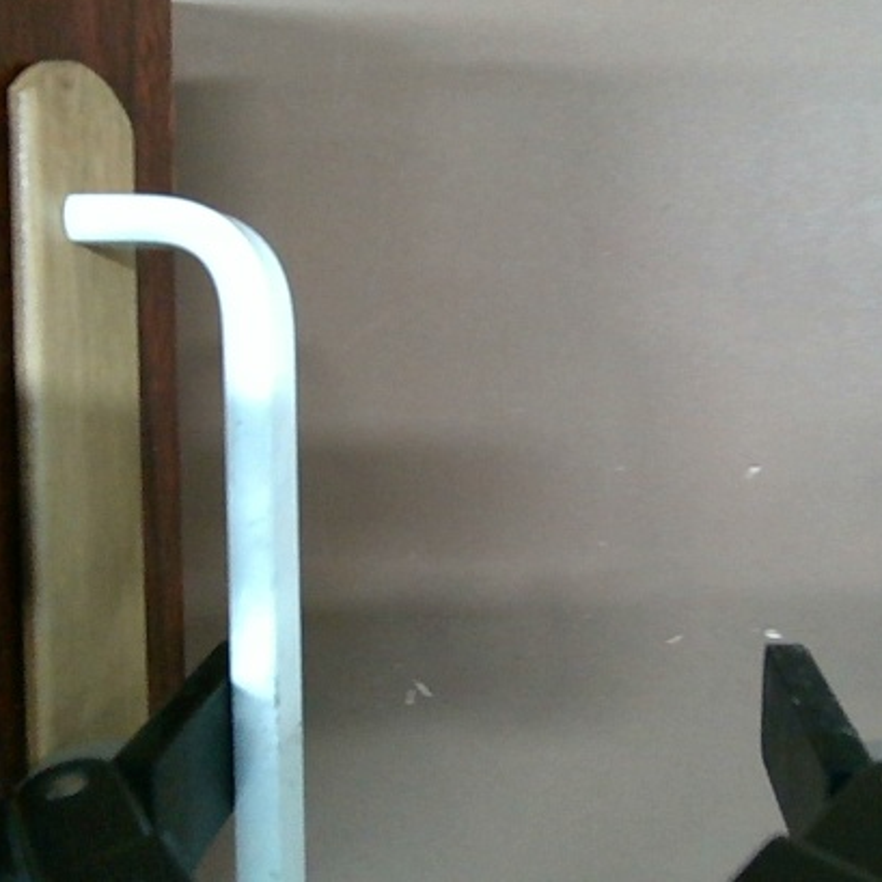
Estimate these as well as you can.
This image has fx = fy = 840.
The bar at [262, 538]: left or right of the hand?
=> Hmm, left.
